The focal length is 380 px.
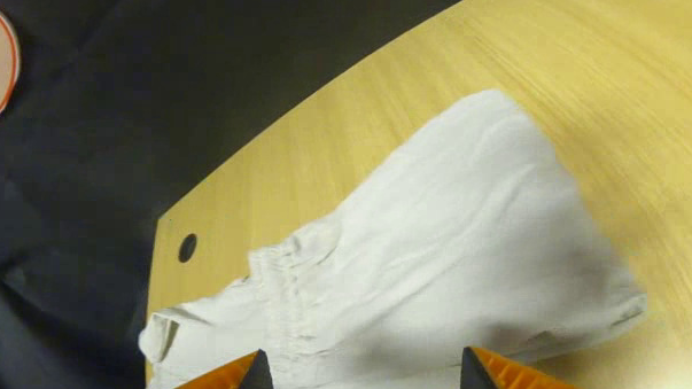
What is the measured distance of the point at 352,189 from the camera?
427mm

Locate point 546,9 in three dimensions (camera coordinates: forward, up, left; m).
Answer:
(0.354, 0.264, -0.248)

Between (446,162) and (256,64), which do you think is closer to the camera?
(446,162)

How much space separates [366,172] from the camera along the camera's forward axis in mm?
425

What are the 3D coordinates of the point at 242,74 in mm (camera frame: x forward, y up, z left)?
(452, 182, 138)

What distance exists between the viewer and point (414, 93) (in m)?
0.433

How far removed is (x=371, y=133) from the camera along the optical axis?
448 mm

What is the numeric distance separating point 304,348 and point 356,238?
12.9 centimetres

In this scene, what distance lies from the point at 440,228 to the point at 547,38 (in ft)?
0.939

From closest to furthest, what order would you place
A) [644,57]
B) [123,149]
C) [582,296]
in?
[582,296], [644,57], [123,149]

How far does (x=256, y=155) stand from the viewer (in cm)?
57.4

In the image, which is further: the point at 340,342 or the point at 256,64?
the point at 256,64

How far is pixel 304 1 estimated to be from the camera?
1.263ft

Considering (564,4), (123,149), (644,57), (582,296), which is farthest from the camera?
(123,149)

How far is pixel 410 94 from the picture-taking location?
437 mm

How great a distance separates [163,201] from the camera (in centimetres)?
63.5

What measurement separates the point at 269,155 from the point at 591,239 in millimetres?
460

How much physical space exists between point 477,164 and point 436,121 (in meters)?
0.087

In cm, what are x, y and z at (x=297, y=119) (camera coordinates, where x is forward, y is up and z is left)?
(55.2, 13.0, 7.5)

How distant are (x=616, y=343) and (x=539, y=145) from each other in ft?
0.583

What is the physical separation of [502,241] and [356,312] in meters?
0.137

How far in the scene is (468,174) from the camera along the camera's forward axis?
0.918 feet

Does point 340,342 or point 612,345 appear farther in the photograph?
point 340,342
